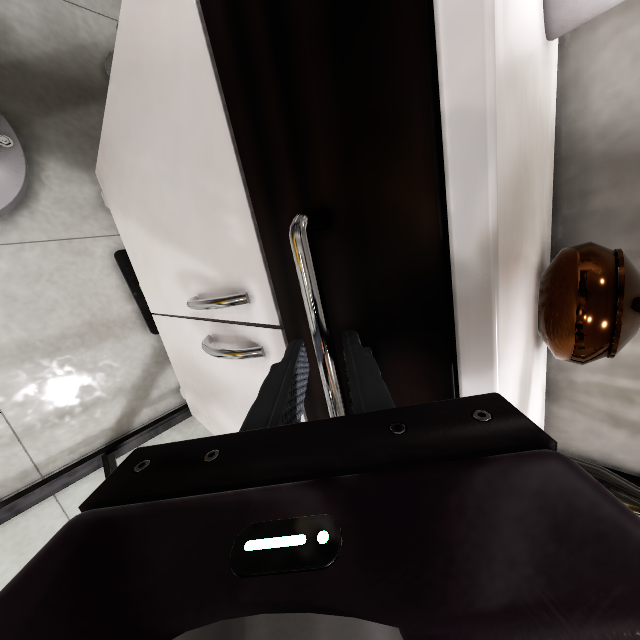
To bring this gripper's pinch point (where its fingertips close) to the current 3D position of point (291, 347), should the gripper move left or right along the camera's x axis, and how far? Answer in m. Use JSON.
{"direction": "left", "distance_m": 0.023}

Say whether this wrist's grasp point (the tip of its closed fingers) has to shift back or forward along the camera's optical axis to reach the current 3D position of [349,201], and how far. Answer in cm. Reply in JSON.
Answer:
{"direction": "back", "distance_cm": 2.6}

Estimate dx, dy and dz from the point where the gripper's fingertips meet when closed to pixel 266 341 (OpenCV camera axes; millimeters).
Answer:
(-67, 3, 110)

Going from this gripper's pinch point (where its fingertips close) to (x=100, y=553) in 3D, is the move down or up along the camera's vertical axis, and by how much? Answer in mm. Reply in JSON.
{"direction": "down", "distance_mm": 22}

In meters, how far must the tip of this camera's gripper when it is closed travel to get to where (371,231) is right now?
0.088

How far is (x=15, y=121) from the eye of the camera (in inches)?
24.15

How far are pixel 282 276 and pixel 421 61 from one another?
163mm

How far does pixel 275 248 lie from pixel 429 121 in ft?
0.477

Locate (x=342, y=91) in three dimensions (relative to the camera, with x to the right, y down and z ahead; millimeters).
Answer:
(13, -128, 139)

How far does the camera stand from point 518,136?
0.436 ft

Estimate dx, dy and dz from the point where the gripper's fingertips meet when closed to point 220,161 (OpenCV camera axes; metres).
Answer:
(-0.100, -0.176, 0.055)

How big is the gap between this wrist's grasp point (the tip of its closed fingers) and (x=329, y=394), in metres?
0.034

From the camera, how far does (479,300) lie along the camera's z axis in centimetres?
11.9

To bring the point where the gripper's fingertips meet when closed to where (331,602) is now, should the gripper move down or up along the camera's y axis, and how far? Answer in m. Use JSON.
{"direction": "down", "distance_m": 0.016}

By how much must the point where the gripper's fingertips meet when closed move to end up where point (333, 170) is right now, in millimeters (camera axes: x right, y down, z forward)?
(5, -118, -26)

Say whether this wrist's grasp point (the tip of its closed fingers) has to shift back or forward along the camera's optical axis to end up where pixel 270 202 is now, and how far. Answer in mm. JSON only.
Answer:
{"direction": "forward", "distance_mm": 25}

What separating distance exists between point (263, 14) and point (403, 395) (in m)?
0.267

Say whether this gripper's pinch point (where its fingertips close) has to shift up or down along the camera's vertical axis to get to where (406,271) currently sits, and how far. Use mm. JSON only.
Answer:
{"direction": "up", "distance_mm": 51}

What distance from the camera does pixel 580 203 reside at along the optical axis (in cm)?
33.4

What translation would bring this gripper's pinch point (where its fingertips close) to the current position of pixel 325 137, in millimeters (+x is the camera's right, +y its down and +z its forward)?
(0, -137, -29)
